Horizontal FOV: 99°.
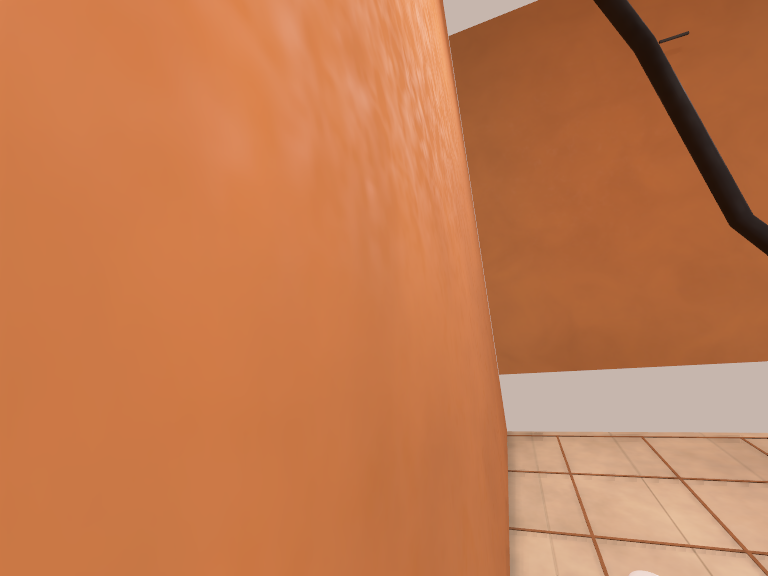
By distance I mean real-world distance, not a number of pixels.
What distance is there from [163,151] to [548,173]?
9.000 ft

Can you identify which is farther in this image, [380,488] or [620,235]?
[620,235]

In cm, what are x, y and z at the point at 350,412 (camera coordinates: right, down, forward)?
(-1.7, 6.3, 16.6)

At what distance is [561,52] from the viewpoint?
2367 mm

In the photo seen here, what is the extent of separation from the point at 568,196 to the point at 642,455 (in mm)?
1763

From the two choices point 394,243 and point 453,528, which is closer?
point 394,243

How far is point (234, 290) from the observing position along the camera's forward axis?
0.106 meters

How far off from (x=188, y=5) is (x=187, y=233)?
7.6cm

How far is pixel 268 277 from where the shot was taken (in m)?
0.123

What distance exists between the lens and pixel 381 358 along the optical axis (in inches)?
8.47

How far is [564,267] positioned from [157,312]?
265.4cm

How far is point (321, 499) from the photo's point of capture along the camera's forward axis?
134 millimetres

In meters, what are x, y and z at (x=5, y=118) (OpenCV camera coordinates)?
(-0.070, -0.031, 0.061)

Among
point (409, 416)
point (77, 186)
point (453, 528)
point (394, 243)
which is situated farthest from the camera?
point (453, 528)

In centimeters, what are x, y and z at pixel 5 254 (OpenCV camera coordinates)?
(-6.7, -0.6, 5.8)

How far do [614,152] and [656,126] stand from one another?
27.2 centimetres

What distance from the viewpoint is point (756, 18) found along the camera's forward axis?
200.6 centimetres

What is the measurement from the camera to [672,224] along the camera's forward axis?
7.053ft

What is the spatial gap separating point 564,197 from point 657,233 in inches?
24.23

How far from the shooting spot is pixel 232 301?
10.5 centimetres

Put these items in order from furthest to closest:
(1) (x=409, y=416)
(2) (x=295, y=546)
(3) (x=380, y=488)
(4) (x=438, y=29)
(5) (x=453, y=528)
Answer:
1. (4) (x=438, y=29)
2. (5) (x=453, y=528)
3. (1) (x=409, y=416)
4. (3) (x=380, y=488)
5. (2) (x=295, y=546)

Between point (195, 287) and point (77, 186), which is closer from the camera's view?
point (77, 186)

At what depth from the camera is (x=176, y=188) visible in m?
0.092
